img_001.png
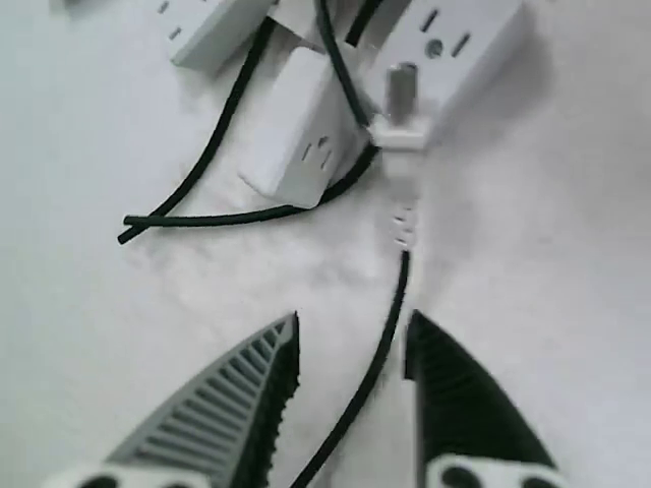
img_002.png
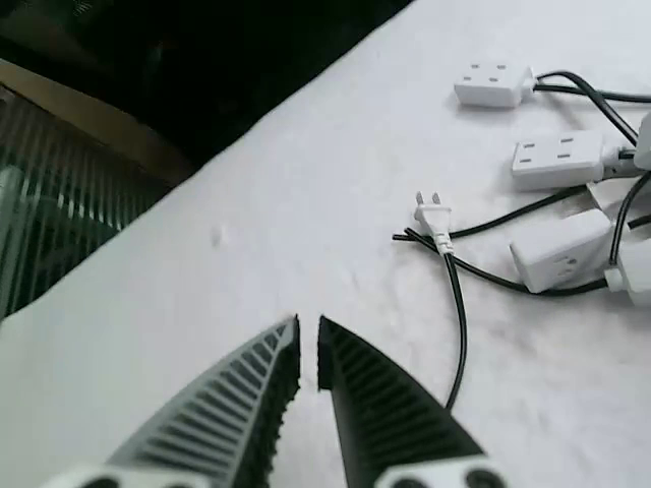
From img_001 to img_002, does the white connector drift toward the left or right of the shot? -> right
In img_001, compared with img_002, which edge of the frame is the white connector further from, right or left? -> right
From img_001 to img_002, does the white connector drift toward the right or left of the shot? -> right
